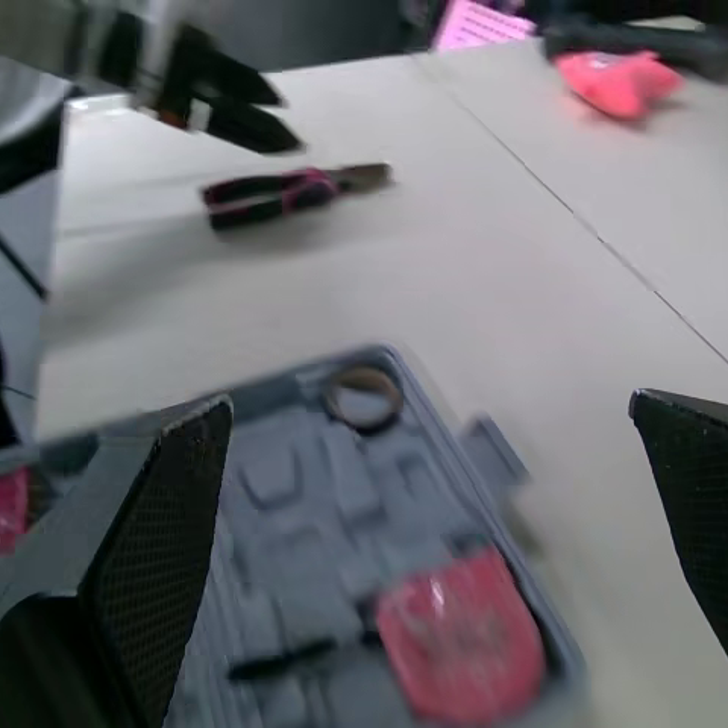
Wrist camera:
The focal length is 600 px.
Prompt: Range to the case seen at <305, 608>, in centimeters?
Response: Its depth is about 24.5 cm.

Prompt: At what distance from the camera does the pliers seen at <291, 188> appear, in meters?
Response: 0.465 m, roughly.

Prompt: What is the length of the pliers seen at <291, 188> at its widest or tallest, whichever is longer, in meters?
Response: 0.153 m, roughly.

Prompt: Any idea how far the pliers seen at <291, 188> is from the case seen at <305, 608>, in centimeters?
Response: It comes to 32.7 cm.

